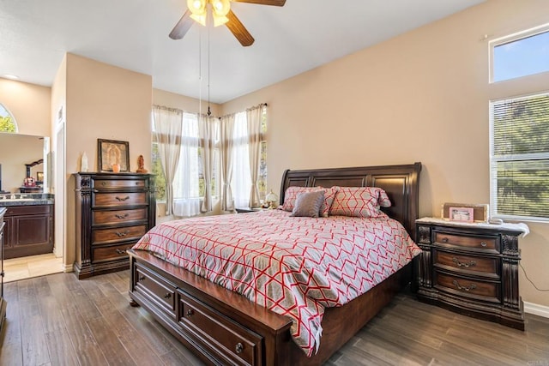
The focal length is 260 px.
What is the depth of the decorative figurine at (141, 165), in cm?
430.1
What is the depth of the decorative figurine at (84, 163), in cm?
372.7
